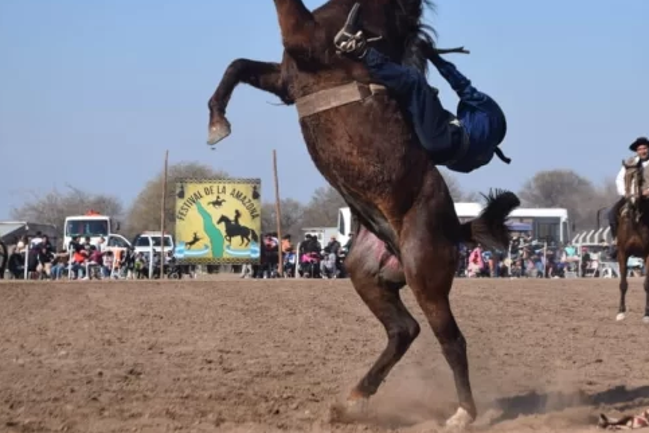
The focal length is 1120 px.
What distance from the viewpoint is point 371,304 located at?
7.33m

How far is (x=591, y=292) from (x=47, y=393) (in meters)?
17.6

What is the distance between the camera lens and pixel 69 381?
835 cm

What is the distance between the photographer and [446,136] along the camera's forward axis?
6729mm

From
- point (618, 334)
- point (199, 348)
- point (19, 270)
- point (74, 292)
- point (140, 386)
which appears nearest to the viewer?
point (140, 386)

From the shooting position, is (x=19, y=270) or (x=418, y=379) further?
(x=19, y=270)

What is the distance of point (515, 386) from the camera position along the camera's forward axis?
27.6ft

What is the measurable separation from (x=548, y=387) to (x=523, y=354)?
2333 millimetres

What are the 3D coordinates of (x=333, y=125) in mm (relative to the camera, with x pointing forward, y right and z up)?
(6568, 55, 534)

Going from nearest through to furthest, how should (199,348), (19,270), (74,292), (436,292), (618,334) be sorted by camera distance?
(436,292) < (199,348) < (618,334) < (74,292) < (19,270)

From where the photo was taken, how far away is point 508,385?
8.49 m

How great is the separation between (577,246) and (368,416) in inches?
1646

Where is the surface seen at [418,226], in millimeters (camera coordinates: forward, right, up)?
(6625, 560, -60)

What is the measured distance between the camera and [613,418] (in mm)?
6559

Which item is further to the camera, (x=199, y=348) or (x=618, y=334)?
(x=618, y=334)

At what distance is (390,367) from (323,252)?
31.5 meters

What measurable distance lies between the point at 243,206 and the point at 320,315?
852 inches

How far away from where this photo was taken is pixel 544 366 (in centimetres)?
955

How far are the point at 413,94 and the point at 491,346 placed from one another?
4.97 metres

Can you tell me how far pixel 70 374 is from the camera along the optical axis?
877 centimetres

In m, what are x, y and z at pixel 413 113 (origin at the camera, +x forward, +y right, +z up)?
(6.67, 0.53, 0.62)

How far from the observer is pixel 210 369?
30.3 feet

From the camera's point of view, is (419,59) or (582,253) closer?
(419,59)
